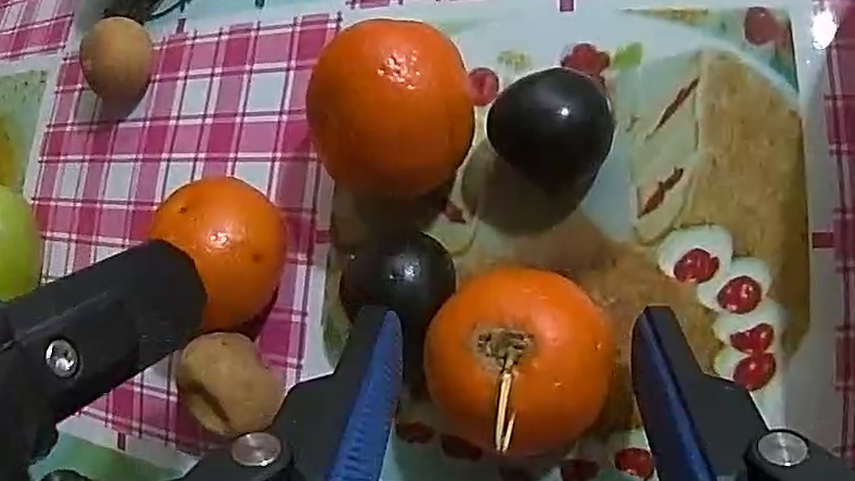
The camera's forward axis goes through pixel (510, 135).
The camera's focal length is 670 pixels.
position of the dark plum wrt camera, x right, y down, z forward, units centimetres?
(-2.3, 2.4, 13.2)

